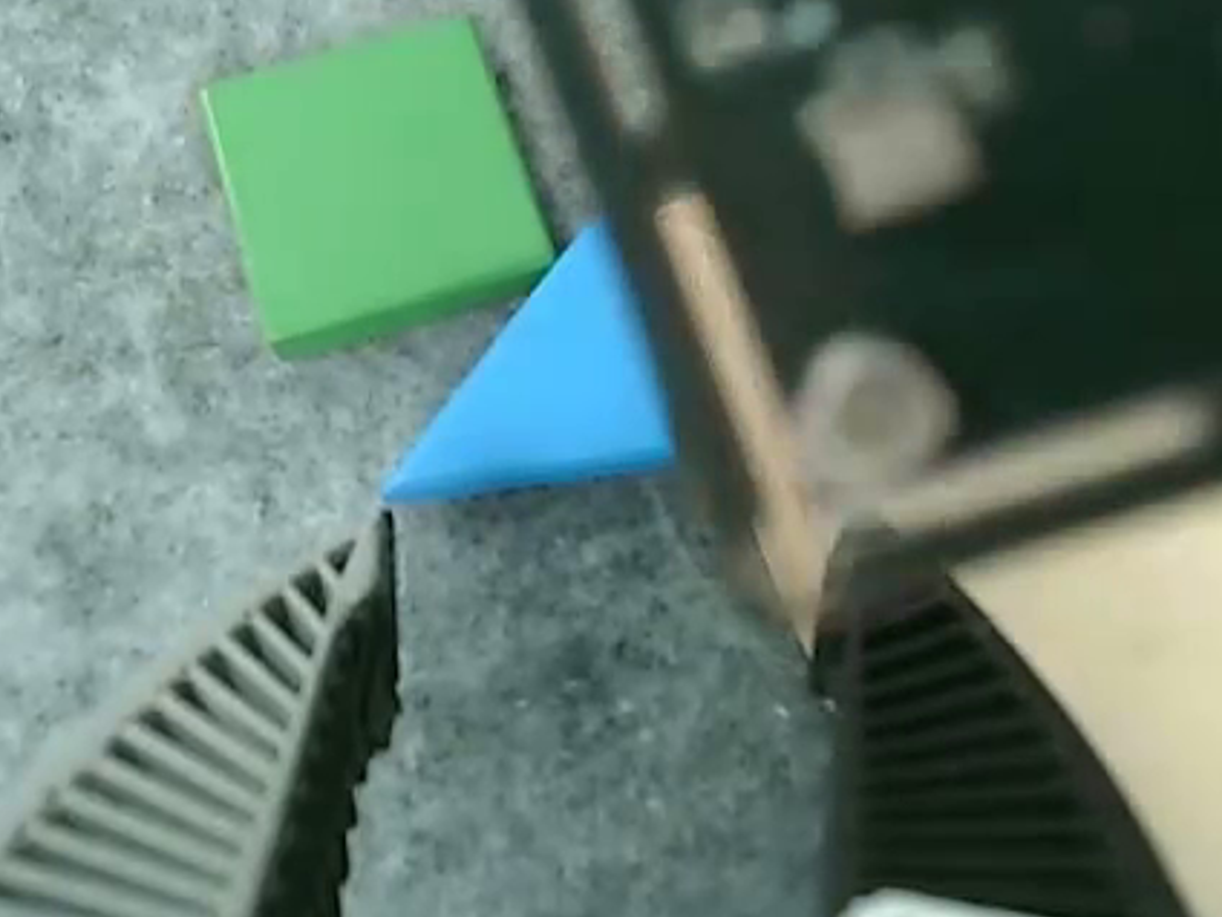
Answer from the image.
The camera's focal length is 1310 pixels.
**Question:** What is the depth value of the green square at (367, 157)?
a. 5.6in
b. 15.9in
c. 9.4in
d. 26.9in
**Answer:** a

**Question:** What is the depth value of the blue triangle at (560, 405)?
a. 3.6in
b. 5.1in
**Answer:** b

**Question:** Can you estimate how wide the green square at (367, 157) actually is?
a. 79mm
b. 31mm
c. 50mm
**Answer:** b

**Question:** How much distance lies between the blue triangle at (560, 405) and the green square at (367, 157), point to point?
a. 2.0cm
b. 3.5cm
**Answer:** b

